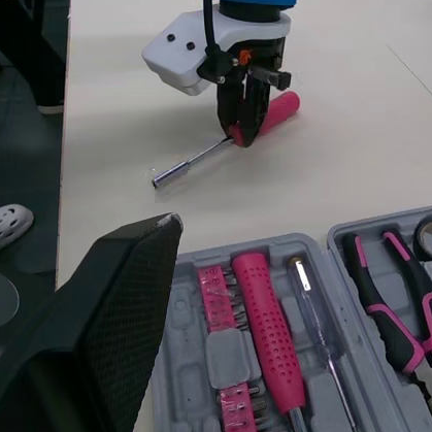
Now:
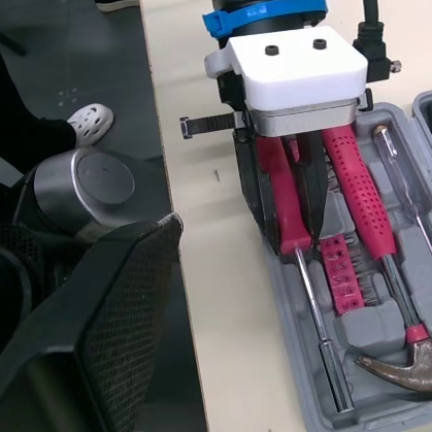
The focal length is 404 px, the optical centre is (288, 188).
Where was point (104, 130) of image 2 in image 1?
[20, 233]
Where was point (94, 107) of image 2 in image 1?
[12, 208]
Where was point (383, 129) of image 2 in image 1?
[297, 261]
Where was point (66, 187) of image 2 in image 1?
out of view
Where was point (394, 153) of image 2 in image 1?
[307, 287]
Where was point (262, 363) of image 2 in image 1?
out of view
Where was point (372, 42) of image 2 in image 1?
moved
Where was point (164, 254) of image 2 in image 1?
on the gripper
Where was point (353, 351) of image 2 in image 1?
out of view
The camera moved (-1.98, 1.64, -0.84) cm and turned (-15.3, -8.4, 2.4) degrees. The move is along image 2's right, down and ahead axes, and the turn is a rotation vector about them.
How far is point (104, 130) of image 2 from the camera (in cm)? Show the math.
In image 1: (20, 233)
Lens distortion: small
Corrected for the turn = (20, 233) rotated by (15.3, 8.4, -2.4) degrees = (98, 134)
Disparity in x = 98 − 104 = -6 px, too small to triangulate
Depth by eye ≈ 112.5 cm
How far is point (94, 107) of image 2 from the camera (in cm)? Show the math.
In image 1: (12, 208)
Lens distortion: small
Corrected for the turn = (12, 208) rotated by (15.3, 8.4, -2.4) degrees = (86, 111)
Disparity in x = 86 − 94 = -8 px, too small to triangulate
Depth by eye ≈ 111.7 cm
